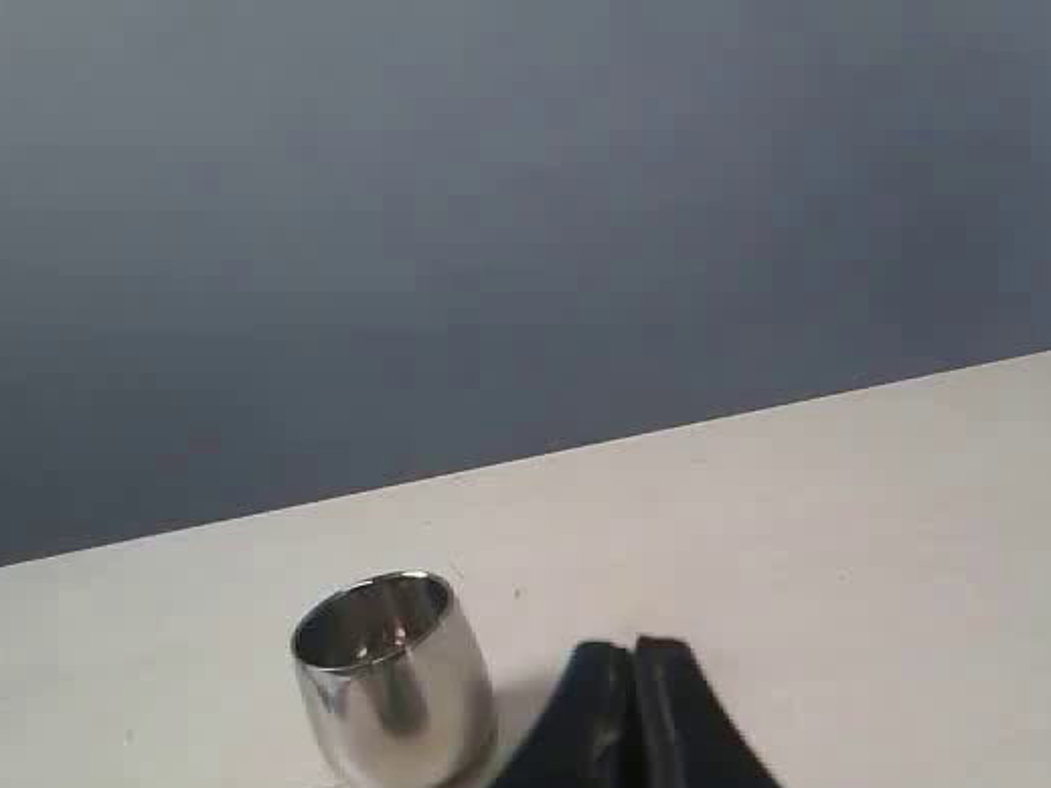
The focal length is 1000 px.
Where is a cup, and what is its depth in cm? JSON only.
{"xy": [391, 677], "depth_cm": 38.3}
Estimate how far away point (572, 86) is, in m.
0.823
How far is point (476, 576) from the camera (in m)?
0.571
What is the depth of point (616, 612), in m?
0.511
